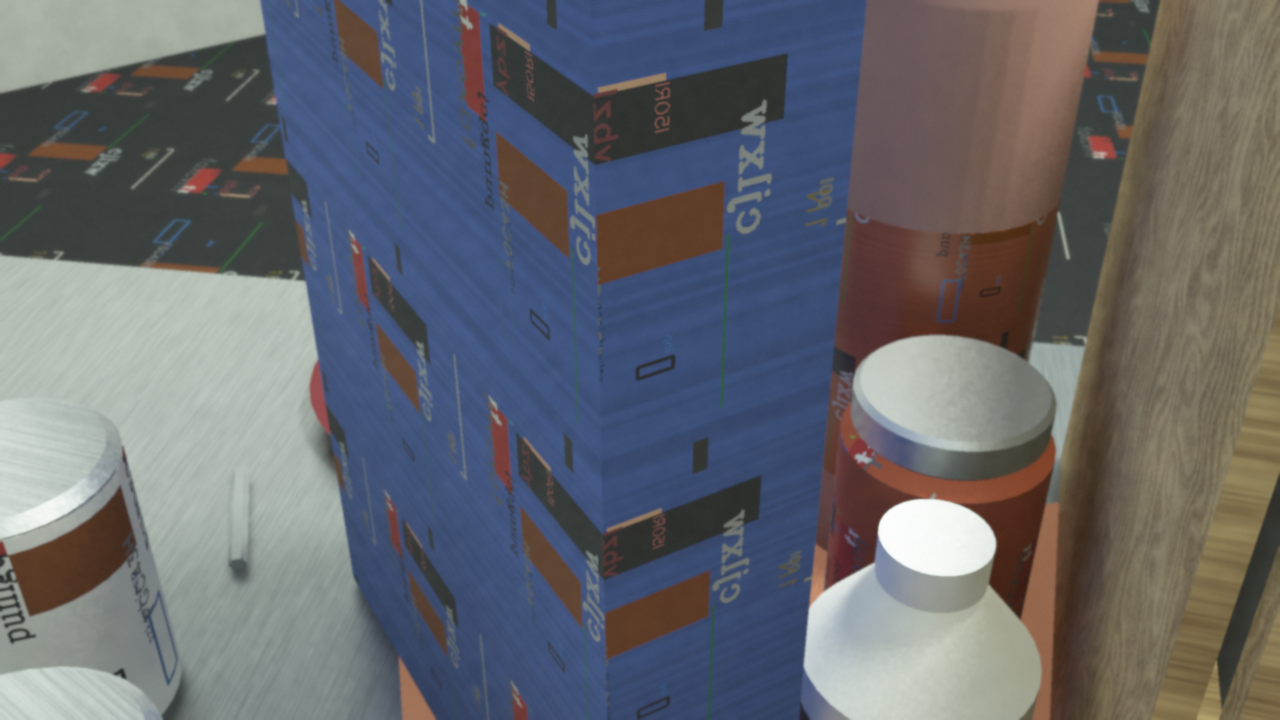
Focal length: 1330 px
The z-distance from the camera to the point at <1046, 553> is 55 cm.
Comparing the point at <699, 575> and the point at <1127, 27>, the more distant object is the point at <1127, 27>.
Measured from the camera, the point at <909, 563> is 34 cm away.
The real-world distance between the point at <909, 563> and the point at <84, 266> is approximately 57 cm.
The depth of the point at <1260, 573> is 27 cm.
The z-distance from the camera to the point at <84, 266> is 75 cm.
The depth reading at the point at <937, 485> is 41 cm.
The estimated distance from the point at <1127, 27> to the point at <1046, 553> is 262 cm.
